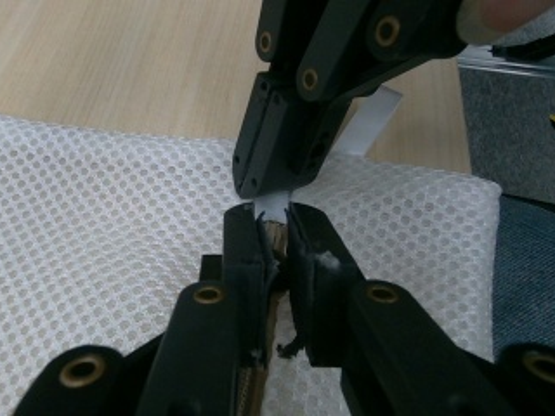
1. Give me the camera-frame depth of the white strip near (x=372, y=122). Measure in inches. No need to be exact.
5 inches.
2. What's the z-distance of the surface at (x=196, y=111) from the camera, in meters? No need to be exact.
0.15 meters.
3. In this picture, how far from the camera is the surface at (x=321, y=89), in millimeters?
87 millimeters.
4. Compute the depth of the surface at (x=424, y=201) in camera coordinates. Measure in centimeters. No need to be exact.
12 centimeters.
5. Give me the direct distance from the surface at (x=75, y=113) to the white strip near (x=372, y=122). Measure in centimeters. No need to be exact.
12 centimeters.
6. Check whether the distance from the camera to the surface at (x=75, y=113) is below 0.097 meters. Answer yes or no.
No.
